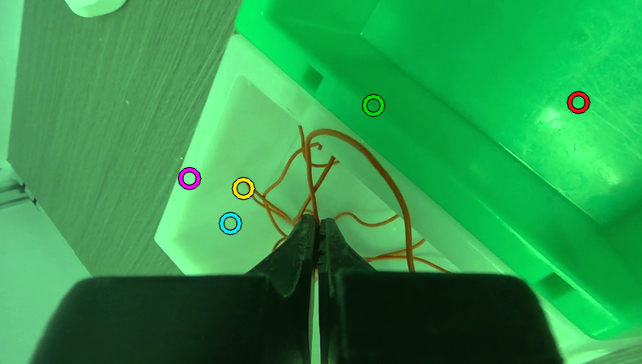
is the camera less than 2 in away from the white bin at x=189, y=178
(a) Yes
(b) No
b
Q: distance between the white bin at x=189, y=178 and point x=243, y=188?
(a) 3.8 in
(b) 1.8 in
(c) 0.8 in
b
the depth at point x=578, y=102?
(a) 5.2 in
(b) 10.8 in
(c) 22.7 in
a
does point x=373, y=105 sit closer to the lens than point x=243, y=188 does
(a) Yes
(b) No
a
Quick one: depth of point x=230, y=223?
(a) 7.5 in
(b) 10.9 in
a
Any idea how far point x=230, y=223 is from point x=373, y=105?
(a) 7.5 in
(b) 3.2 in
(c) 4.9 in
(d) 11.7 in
c
